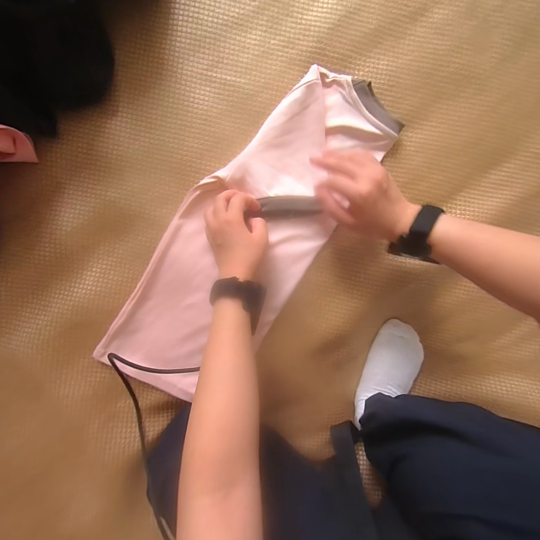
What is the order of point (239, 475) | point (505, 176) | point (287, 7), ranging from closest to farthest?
1. point (239, 475)
2. point (287, 7)
3. point (505, 176)

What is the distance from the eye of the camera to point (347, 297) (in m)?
0.419

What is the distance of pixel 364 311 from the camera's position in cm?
42.6

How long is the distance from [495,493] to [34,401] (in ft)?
1.774

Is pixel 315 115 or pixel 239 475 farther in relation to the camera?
pixel 315 115

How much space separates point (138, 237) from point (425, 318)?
0.463 meters

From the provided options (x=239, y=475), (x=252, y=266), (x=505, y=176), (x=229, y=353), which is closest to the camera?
(x=239, y=475)

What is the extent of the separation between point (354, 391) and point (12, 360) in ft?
1.719

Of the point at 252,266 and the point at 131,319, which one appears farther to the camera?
the point at 131,319

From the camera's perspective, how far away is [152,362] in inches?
15.61

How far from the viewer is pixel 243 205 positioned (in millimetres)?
350

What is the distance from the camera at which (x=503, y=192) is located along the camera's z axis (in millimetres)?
409

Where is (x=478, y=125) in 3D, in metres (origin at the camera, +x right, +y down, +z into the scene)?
(0.303, -0.209, 0.394)

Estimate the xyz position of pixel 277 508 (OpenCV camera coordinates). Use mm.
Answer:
(11, 345, 393)

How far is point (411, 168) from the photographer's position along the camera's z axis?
399mm

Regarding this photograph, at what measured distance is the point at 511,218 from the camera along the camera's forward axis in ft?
1.336

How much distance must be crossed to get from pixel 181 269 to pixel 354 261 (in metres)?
0.255

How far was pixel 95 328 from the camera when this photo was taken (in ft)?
1.291

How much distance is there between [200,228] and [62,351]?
0.875 ft

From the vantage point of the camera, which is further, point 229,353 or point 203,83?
point 203,83

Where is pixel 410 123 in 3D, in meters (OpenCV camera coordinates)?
(0.207, -0.216, 0.401)

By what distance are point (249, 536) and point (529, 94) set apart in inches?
24.86

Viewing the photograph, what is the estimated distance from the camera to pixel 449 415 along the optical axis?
9.86 inches
